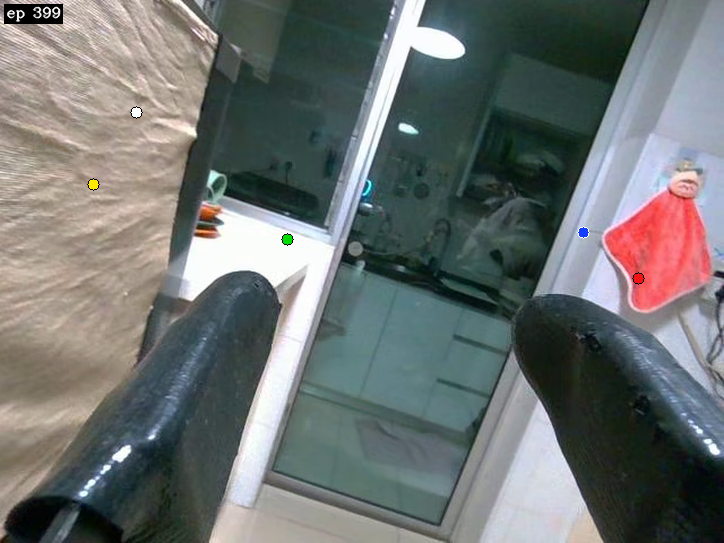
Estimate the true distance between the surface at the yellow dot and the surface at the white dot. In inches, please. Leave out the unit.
2.5
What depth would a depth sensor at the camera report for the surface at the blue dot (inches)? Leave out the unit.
45.2
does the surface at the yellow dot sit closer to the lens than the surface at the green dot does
yes
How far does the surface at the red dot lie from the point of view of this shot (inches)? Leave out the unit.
40.1
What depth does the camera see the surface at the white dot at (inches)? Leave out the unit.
13.7
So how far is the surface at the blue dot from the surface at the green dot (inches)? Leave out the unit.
28.6
